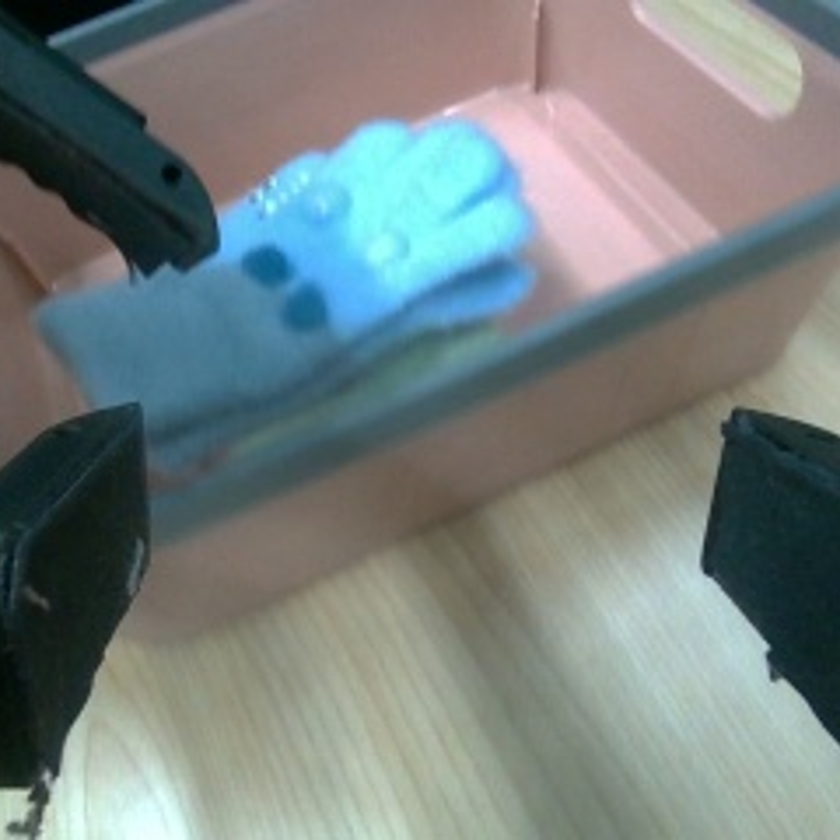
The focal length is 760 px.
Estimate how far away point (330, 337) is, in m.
0.196
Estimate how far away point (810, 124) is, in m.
0.218
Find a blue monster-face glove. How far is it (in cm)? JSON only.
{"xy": [376, 236], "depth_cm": 20.7}
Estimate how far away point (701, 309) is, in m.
0.190
